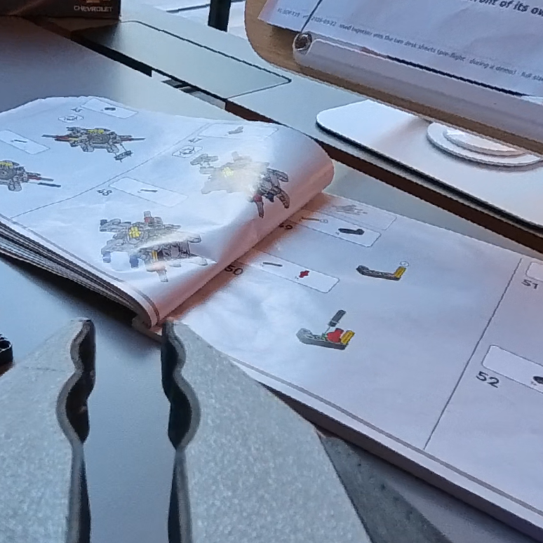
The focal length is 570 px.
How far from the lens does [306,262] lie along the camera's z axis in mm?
337

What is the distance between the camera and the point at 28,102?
48.8 centimetres

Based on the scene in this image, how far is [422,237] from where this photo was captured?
0.383 m

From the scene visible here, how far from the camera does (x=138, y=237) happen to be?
311 millimetres

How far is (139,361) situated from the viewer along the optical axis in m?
0.251

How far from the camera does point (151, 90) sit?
1.806ft

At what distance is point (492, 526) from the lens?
0.717 feet
